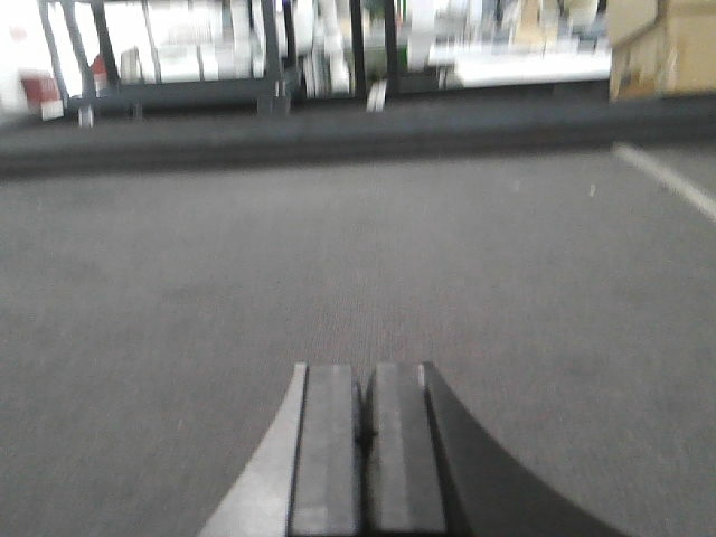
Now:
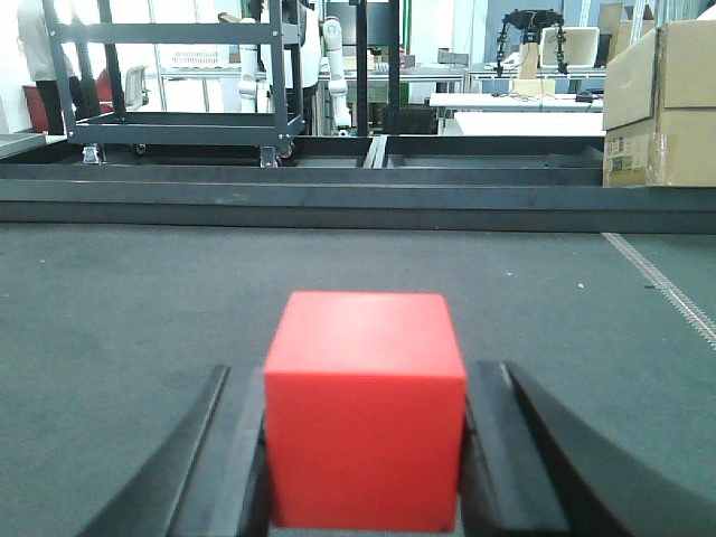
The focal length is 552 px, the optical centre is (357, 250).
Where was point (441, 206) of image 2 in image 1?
[443, 130]
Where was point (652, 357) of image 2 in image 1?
[670, 245]
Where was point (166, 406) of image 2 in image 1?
[168, 315]
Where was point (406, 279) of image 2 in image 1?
[411, 198]
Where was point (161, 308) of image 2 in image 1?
[161, 236]
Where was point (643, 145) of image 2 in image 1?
[651, 55]
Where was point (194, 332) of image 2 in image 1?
[194, 254]
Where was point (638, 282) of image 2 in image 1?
[652, 184]
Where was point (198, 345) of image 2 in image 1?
[199, 264]
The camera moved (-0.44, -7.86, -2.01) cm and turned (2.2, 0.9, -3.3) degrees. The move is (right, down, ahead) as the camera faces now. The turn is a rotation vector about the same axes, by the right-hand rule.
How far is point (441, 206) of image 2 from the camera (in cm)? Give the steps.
In image 1: (443, 130)
Lens distortion: small
Without the rotation = (443, 130) rotated by (-2.2, -0.9, 3.3) degrees = (440, 157)
Shift in y = 157 - 206 = -49 px
Pixels from centre = 157 - 250 = -93 px
Depth = (focal length · move down - pixels from centre · move ahead) / shift = (552 · (-7.86) - (-93) · (-2.01)) / (-49) = (-4338.72 - 186.93) / (-49) = -4525.65 / (-49) = 92.4 cm
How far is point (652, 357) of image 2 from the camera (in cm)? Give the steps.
In image 1: (670, 245)
Lens distortion: small
Without the rotation = (670, 245) rotated by (-2.2, -0.9, 3.3) degrees = (658, 284)
Shift in y = 284 - 357 = -73 px
Pixels from centre = 284 - 250 = 34 px
Depth = (focal length · move down - pixels from centre · move ahead) / shift = (552 · (-7.86) - 34 · (-2.01)) / (-73) = (-4338.72 - (-68.34)) / (-73) = -4270.38 / (-73) = 58.5 cm
